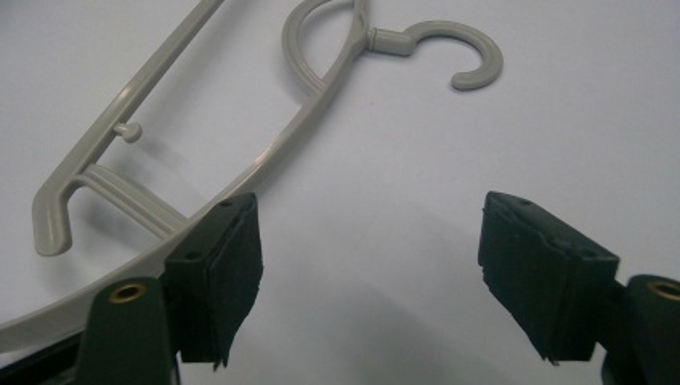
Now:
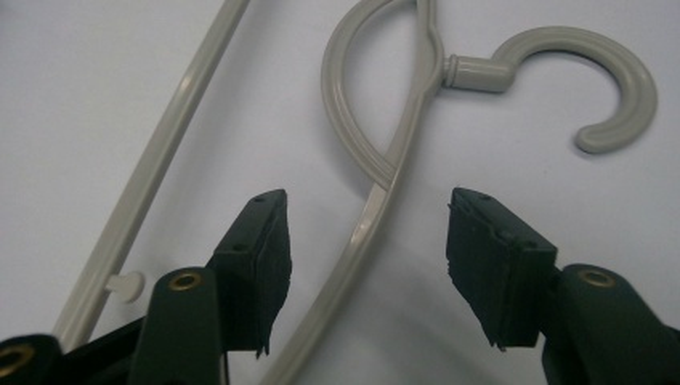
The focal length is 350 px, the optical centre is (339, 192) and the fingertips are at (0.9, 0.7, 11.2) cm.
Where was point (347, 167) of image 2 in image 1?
[294, 89]
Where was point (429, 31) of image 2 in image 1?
[360, 14]
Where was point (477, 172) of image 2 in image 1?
[385, 100]
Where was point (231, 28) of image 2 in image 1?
[217, 5]
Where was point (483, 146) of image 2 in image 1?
[391, 85]
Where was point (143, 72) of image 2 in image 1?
[143, 29]
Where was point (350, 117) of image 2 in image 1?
[300, 57]
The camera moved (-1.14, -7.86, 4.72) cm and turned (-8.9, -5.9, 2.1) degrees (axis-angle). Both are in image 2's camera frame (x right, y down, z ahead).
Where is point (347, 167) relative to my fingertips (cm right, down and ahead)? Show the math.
Same point in image 1: (294, 89)
Lens distortion: small
With the camera's turn undone = (294, 89) rotated by (8.9, 5.9, -2.1) degrees = (324, 29)
Disparity in y = 29 - 167 = -138 px
Pixels from centre = 29 - 192 = -163 px
Depth = (focal length * move down - pixels from centre * move ahead) / disparity = (350 * (-7.86) - (-163) * 4.72) / (-138) = (-2751 - (-769.36)) / (-138) = -1981.64 / (-138) = 14.4 cm
Right of the camera = (x - centre x) * depth / focal length = (347 - 339) * 14.4 / 350 = 0.3 cm
Down from the camera = (y - centre y) * depth / focal length = (167 - 192) * 14.4 / 350 = -1.0 cm
Offset = (right, down, depth) - fingertips = (0.3, -1.0, 14.4) - (0.9, 0.7, 11.2) = (-0.6, -1.7, 3.2) cm
Between the fingers? no
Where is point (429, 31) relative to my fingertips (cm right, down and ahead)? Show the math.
Same point in image 1: (360, 14)
Lens distortion: small
With the camera's turn undone = (360, 14) rotated by (8.9, 5.9, -2.1) degrees = (392, -65)
Disparity in y = -65 - 31 = -96 px
Pixels from centre = -65 - 192 = -257 px
Depth = (focal length * move down - pixels from centre * move ahead) / disparity = (350 * (-7.86) - (-257) * 4.72) / (-96) = (-2751 - (-1213.04)) / (-96) = -1537.96 / (-96) = 16.0 cm
Right of the camera = (x - centre x) * depth / focal length = (429 - 339) * 16.0 / 350 = 4.1 cm
Down from the camera = (y - centre y) * depth / focal length = (31 - 192) * 16.0 / 350 = -7.4 cm
Offset = (right, down, depth) - fingertips = (4.1, -7.4, 16.0) - (0.9, 0.7, 11.2) = (3.2, -8.1, 4.8) cm
Between the fingers? no
